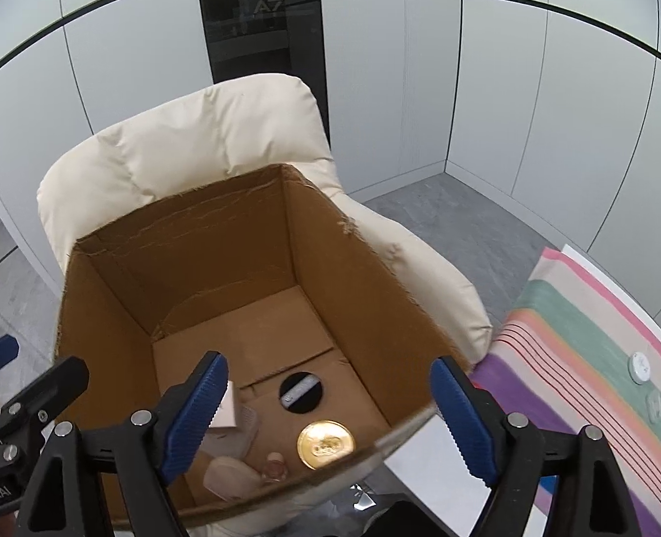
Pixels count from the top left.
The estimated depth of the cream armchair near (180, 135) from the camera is 0.41 m.
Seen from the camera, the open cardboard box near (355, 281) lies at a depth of 0.27 m.
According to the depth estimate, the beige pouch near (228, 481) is 0.25 m from the camera.
